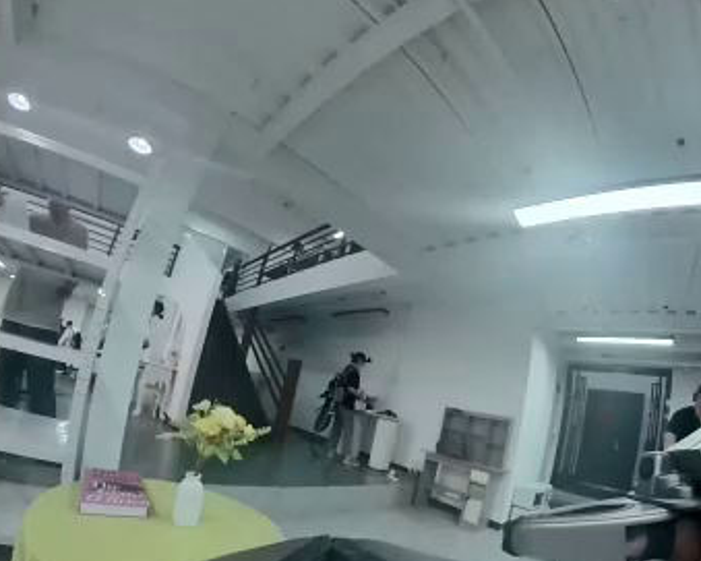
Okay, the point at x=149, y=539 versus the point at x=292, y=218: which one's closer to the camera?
the point at x=149, y=539
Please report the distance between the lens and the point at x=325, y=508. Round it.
2.4 meters
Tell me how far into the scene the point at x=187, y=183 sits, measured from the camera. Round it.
1.9 meters
